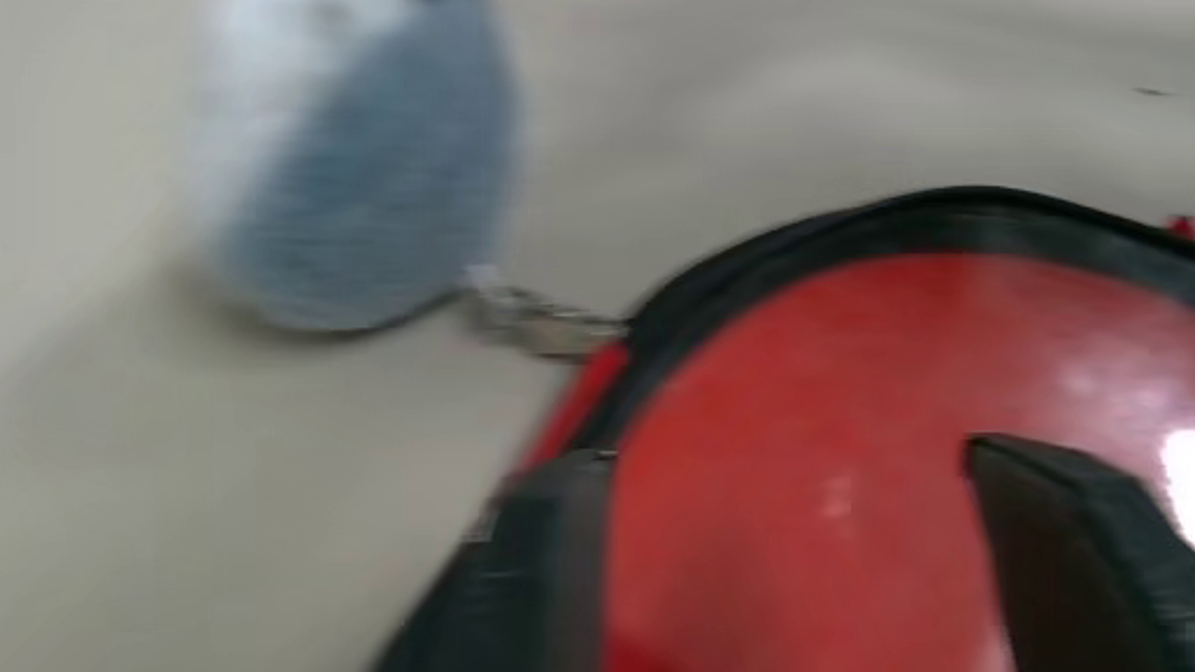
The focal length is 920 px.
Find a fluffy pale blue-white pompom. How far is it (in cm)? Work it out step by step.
Pixel: (354, 166)
Opposite edges: (198, 102), (514, 102)
Apparent size = 514 - 198 = 316 px
True size ~ 6.0 cm
Depth = focal length * true size / apparent size = 920 * 6.0 / 316 = 17.5 cm
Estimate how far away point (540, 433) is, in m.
0.177
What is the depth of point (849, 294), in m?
0.194
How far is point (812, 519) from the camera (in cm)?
15.6
